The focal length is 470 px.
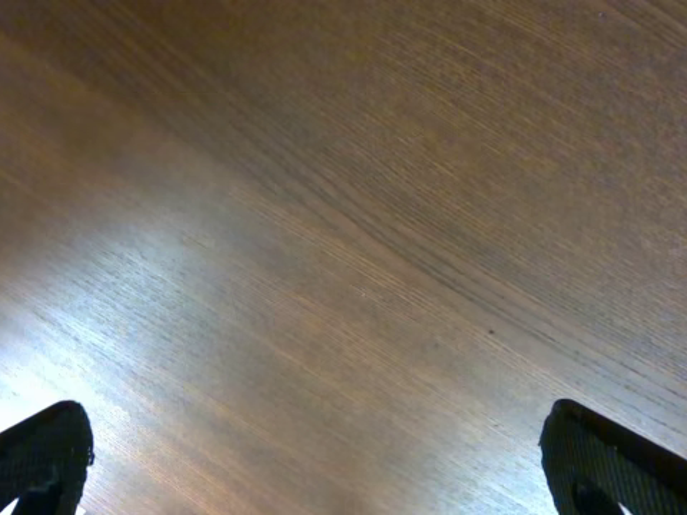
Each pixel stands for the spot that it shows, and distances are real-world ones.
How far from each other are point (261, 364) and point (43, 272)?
192 millimetres

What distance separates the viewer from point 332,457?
0.350 m

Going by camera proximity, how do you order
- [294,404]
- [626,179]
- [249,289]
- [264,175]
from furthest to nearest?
[294,404], [249,289], [264,175], [626,179]

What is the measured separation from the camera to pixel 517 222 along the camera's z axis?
271 mm

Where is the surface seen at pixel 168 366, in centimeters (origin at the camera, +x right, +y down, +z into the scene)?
(-13.8, 8.6, 35.9)

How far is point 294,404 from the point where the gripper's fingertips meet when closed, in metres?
0.261

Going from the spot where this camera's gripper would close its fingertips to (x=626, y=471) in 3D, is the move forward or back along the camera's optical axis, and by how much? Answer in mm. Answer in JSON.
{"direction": "back", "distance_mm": 23}

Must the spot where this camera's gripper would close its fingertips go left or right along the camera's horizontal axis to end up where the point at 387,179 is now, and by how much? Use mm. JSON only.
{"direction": "right", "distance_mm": 31}

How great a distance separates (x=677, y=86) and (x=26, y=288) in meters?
0.459

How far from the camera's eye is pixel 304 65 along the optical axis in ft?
0.883

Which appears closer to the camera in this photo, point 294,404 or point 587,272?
point 587,272

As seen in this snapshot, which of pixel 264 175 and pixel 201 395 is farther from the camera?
pixel 201 395

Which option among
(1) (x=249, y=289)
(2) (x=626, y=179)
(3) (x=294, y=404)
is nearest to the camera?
(2) (x=626, y=179)

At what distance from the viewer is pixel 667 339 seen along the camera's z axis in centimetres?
27.3

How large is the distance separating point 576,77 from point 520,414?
0.205m

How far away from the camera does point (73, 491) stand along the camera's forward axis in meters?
0.087

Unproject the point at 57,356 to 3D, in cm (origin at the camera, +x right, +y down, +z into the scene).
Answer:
(-24.4, 8.5, 38.2)

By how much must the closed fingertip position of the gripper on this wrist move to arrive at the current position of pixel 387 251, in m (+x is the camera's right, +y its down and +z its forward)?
(0.032, -0.038, 0.197)

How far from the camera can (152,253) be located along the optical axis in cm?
33.1

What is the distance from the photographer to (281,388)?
341 millimetres

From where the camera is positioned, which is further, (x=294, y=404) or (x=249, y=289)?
(x=294, y=404)

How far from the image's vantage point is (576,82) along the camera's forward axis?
0.244 m

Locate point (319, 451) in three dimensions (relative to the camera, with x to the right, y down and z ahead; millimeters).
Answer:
(-18, 147, 351)

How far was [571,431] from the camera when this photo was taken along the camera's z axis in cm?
8.7

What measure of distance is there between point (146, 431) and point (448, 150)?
12.99 inches

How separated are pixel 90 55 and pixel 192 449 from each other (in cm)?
30.8

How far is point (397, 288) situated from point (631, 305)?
13.4cm
